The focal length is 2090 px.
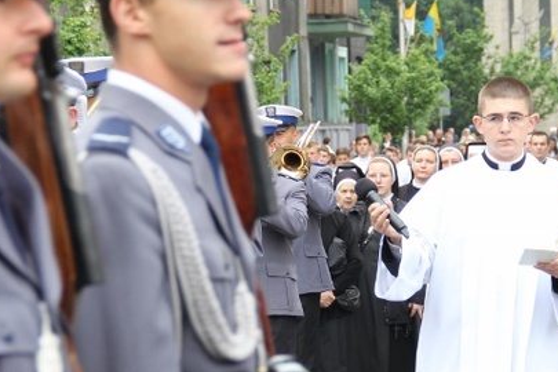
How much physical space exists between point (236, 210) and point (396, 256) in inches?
164

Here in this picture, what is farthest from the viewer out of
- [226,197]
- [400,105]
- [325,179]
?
[400,105]

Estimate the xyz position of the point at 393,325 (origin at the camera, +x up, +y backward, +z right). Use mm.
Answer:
(-1008, -15027, 825)

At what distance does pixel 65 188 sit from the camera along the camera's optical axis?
344 cm

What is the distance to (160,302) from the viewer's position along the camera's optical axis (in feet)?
12.0

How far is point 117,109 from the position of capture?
13.1 ft

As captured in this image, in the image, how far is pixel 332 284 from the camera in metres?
14.3

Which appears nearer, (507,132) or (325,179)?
(507,132)

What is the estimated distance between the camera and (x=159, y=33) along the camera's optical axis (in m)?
3.93

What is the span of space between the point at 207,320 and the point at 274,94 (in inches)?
1098

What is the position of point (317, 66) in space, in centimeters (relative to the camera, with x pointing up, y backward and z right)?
(321, -5637, 104)

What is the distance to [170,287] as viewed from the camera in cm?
371

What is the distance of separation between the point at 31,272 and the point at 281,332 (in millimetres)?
9874

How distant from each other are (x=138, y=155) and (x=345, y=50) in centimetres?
5703

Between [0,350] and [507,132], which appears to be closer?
[0,350]

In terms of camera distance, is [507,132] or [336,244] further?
[336,244]

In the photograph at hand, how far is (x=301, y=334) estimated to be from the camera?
13.8 m

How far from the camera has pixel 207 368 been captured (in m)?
3.81

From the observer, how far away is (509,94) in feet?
27.0

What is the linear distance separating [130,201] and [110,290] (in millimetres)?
178

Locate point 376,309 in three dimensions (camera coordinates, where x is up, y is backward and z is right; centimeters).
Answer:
(-89, -1500, 70)

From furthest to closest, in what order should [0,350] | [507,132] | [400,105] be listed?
1. [400,105]
2. [507,132]
3. [0,350]

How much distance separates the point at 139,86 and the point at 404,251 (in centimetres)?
429
